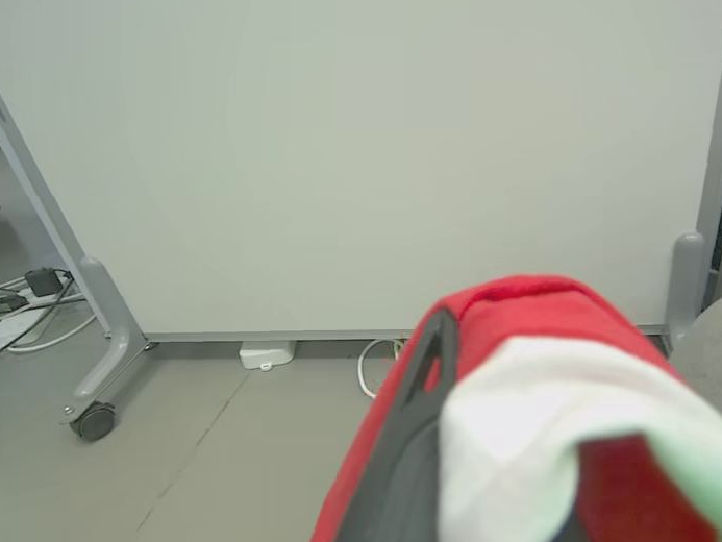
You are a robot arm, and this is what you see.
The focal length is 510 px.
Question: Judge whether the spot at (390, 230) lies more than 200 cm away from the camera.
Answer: no

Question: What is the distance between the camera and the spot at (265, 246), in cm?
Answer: 84.1 cm or so.

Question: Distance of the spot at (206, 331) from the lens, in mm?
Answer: 979 mm.

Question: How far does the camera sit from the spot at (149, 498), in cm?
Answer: Around 77.9 cm.

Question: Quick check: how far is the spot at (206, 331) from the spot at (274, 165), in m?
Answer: They're about 0.373 m apart.

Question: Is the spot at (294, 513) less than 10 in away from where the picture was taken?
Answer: no

